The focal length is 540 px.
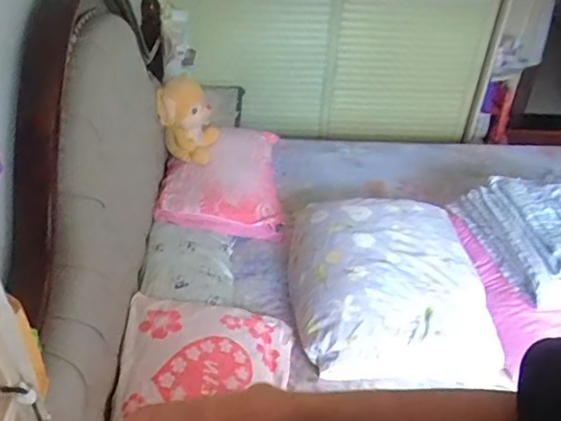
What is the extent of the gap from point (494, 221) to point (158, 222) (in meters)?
1.114

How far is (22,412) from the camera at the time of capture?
0.548 meters

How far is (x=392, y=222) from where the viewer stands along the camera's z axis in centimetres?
174.4

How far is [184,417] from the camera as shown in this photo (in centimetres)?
39.0

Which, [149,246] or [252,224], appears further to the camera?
[252,224]

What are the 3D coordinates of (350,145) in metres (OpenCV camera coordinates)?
(0.346, -0.321, 2.647)

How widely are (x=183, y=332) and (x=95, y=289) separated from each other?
324 mm

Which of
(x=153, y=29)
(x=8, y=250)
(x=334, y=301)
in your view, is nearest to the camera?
(x=8, y=250)

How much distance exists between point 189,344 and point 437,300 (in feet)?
2.325

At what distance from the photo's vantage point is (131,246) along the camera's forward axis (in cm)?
153.7

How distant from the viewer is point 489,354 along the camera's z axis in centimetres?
151.7

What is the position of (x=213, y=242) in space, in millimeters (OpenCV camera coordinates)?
(-227, 108, 1835)

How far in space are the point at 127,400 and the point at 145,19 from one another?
63.40 inches

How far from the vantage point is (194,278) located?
1654 millimetres

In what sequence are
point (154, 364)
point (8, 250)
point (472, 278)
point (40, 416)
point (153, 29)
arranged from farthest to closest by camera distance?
point (153, 29) > point (472, 278) > point (154, 364) > point (8, 250) > point (40, 416)

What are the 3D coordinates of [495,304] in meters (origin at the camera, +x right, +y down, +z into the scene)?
(0.631, 0.274, 1.577)

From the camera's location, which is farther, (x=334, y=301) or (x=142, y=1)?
(x=142, y=1)

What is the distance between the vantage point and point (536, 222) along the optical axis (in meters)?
1.643

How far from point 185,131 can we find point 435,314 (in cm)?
114.2

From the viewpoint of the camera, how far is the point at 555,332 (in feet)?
4.866

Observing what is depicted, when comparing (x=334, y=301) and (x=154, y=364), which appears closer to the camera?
(x=154, y=364)

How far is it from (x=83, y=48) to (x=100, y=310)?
0.582 meters

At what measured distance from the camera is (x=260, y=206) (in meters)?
2.106
